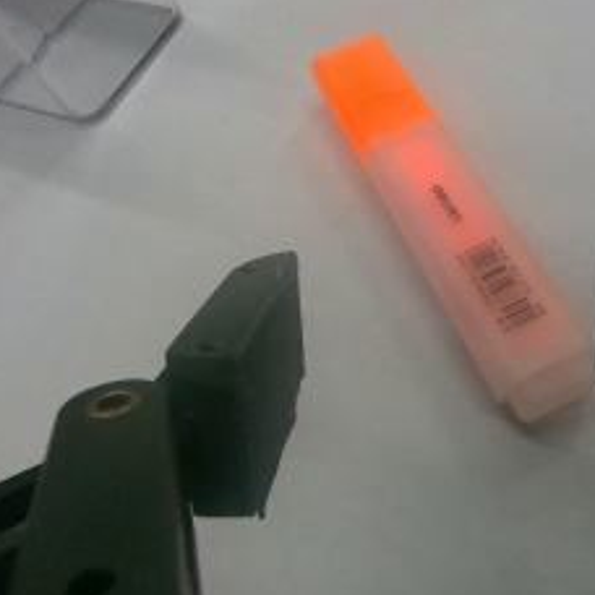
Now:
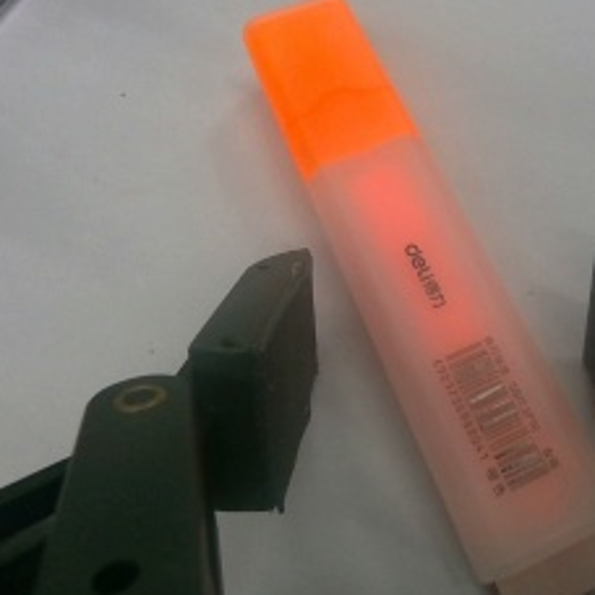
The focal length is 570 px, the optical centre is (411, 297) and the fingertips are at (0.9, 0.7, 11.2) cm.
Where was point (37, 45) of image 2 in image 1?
[165, 92]
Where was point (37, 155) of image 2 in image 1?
[169, 162]
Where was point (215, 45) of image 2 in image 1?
[289, 79]
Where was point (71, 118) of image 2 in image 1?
[191, 137]
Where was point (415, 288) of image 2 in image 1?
[440, 212]
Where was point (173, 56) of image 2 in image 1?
[260, 89]
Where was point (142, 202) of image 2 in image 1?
[243, 186]
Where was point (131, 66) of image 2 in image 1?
[231, 99]
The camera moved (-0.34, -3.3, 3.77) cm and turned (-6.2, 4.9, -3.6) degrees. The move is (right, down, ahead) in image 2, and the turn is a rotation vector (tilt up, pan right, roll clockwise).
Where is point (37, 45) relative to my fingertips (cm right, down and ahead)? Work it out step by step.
Match in image 1: (165, 92)
Lens distortion: small
With the camera's turn undone = (165, 92) rotated by (6.2, -4.9, 3.6) degrees = (108, -10)
Shift in x = 108 - 37 = 71 px
Pixels from centre = 108 - 411 = -303 px
Depth = (focal length * move right - pixels from centre * move ahead) / shift = (570 * (-0.34) - (-303) * 3.77) / 71 = (-193.8 - (-1142.31)) / 71 = 948.51 / 71 = 13.4 cm
Right of the camera = (x - centre x) * depth / focal length = (37 - 411) * 13.4 / 570 = -8.8 cm
Down from the camera = (y - centre y) * depth / focal length = (45 - 297) * 13.4 / 570 = -5.9 cm
Offset = (right, down, depth) - fingertips = (-8.8, -5.9, 13.4) - (0.9, 0.7, 11.2) = (-9.7, -6.6, 2.2) cm
Would closing now pinch that exact spot? no
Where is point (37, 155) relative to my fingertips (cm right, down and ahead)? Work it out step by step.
Match in image 1: (169, 162)
Lens distortion: small
With the camera's turn undone = (169, 162) rotated by (6.2, -4.9, 3.6) degrees = (111, 70)
Shift in y = 70 - 155 = -85 px
Pixels from centre = 70 - 297 = -227 px
Depth = (focal length * move down - pixels from centre * move ahead) / shift = (570 * (-3.3) - (-227) * 3.77) / (-85) = (-1881 - (-855.79)) / (-85) = -1025.21 / (-85) = 12.1 cm
Right of the camera = (x - centre x) * depth / focal length = (37 - 411) * 12.1 / 570 = -7.9 cm
Down from the camera = (y - centre y) * depth / focal length = (155 - 297) * 12.1 / 570 = -3.0 cm
Offset = (right, down, depth) - fingertips = (-7.9, -3.0, 12.1) - (0.9, 0.7, 11.2) = (-8.8, -3.7, 0.9) cm
Would closing now pinch that exact spot? no
